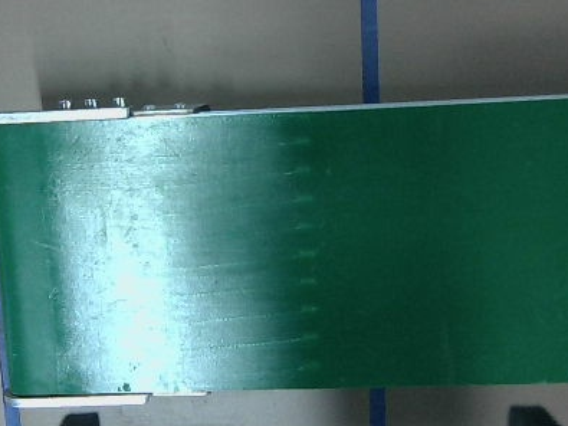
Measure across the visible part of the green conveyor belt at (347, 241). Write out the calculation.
True span ≈ 14.7 cm
Endpoints: (344, 110), (352, 386)
Span in pixels = √((352 − 344)² + (386 − 110)²) = 276 px
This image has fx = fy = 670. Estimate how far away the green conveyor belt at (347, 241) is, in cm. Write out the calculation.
Distance from the camera = focal length × true span / span in pixels = 670 × 14.7 / 276 = 35.7 cm
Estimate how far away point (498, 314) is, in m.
0.350
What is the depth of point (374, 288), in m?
0.352
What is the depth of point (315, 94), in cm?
40.8
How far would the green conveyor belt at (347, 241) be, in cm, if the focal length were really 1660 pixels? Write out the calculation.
Distance from the camera = focal length × true span / span in pixels = 1660 × 14.7 / 276 = 88.4 cm
